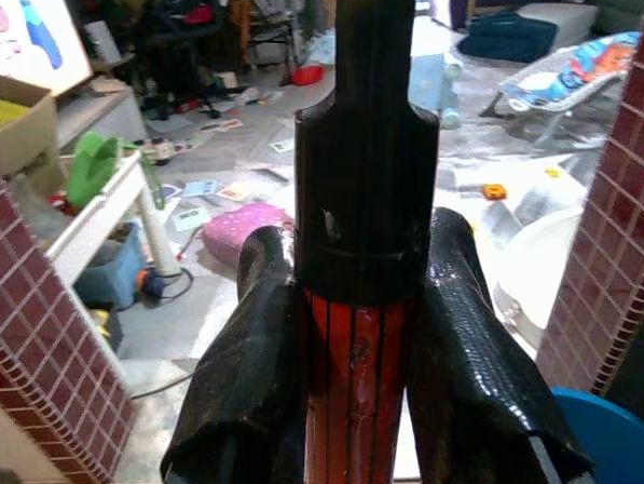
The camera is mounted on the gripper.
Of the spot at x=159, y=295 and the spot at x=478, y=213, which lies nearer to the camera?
Closer: the spot at x=159, y=295
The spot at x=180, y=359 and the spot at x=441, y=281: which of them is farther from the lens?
Farther: the spot at x=180, y=359
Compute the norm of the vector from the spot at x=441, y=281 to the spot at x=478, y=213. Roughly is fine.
Just about 56 in.
